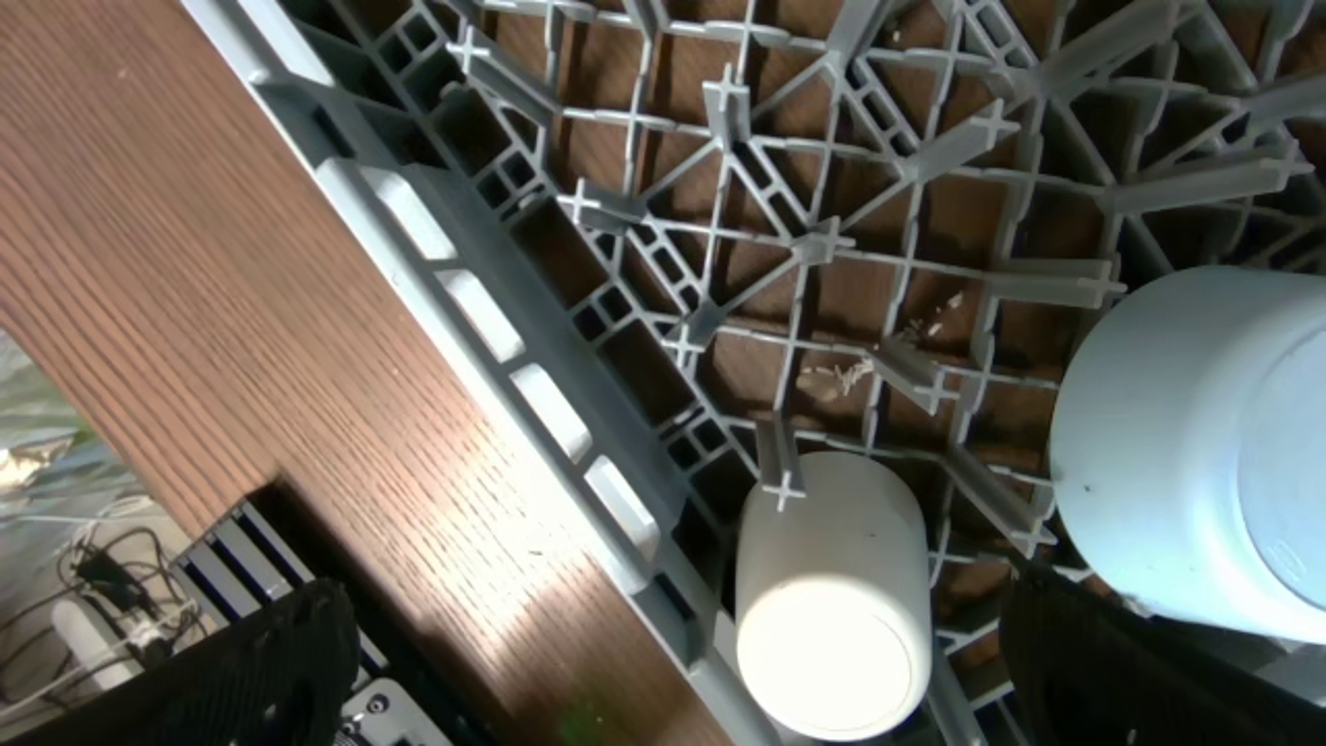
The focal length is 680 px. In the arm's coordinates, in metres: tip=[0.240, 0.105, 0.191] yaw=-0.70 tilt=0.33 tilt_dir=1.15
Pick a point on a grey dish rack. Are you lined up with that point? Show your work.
Grey dish rack: at (384, 83)
Spot straight below the gripper: (709, 390)
Gap right in the picture ≈ -0.135 m
Gap up in the picture ≈ 0.124 m
Picture right, in the arm's axes = (cos(yaw), sin(yaw)) = (cos(-0.70), sin(-0.70)) = (0.765, -0.644)
Picture up, in the arm's axes = (-sin(yaw), cos(yaw)) = (0.644, 0.765)
Move = gap right × picture right + gap up × picture up = -0.135 × (0.765, -0.644) + 0.124 × (0.644, 0.765) = (-0.023, 0.182) m
New position = tip + move = (0.240, 0.105) + (-0.023, 0.182) = (0.217, 0.287) m
Distance to move = √((-0.023)² + 0.182²) = 0.183 m
Lined up (within 0.02 m)? 0.183 ≥ 0.02, so no
